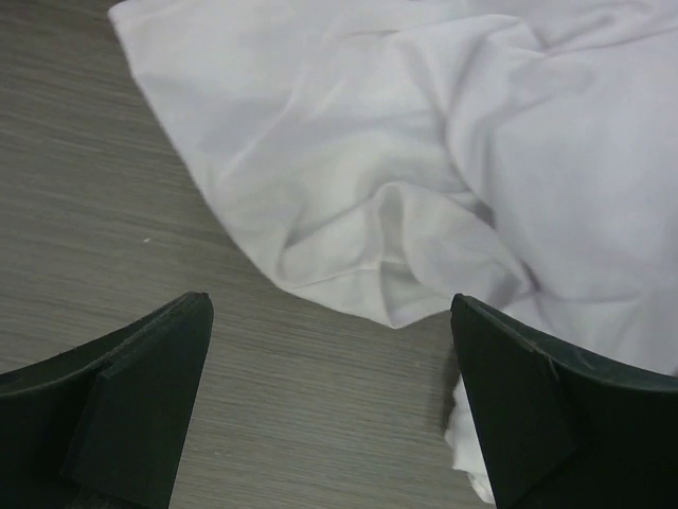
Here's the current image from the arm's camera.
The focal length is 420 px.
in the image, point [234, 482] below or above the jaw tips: below
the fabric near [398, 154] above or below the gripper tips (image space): above
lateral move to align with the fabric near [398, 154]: right: 1.8 inches
